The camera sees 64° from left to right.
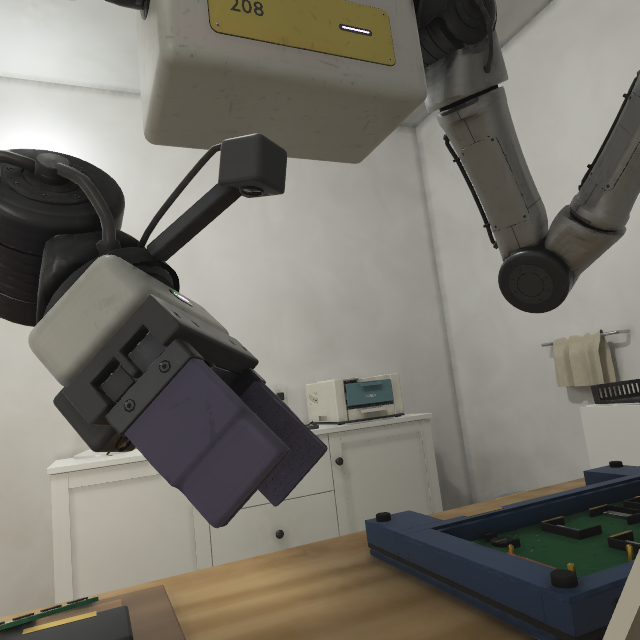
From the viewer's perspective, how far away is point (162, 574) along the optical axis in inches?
73.25

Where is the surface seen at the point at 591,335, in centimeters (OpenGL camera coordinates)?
(111.8, -6.4, -212.6)

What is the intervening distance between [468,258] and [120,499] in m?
2.12

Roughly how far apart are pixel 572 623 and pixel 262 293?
2511 mm

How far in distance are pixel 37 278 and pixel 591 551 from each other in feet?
1.20

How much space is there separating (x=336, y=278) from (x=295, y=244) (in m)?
0.30

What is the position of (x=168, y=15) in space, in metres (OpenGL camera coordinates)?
(-0.140, 0.282, -0.477)

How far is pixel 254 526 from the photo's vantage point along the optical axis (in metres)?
2.01

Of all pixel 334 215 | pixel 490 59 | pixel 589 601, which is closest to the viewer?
pixel 589 601

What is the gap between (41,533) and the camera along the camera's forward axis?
2.12m

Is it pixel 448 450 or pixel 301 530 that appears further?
pixel 448 450

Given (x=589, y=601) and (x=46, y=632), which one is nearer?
(x=589, y=601)

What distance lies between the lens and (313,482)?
2135 mm

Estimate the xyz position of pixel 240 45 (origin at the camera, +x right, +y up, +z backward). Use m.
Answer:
(-0.077, 0.267, -0.501)

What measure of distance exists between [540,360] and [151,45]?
2.35 metres

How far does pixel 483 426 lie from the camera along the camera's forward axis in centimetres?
285.6

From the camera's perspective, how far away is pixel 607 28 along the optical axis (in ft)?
6.83

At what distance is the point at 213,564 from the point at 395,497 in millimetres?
821

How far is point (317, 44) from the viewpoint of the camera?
53.8 cm

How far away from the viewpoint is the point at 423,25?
2.120 feet

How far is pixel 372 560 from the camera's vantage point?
40.5 centimetres

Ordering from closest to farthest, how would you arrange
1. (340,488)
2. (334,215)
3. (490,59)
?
(490,59)
(340,488)
(334,215)
